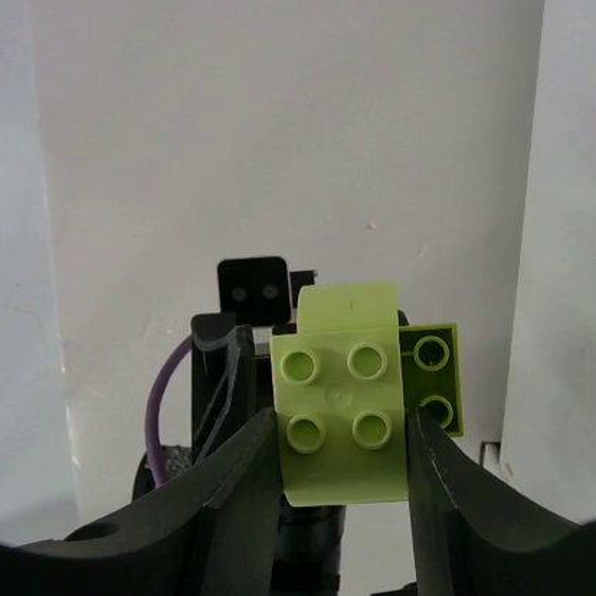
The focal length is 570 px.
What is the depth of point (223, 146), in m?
0.651
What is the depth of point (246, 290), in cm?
33.4
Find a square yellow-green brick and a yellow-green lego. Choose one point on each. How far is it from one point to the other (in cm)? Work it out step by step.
Square yellow-green brick: pixel (337, 379), depth ≈ 14.0 cm
Yellow-green lego: pixel (426, 346), depth ≈ 15.5 cm
Offset across the image ≈ 2.5 cm
Depth offset = 15.5 − 14.0 = 1.5 cm
Distance = √(offset across the image² + depth offset²) = √(2.5² + 1.5²) = 2.9 cm
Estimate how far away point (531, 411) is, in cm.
56.2
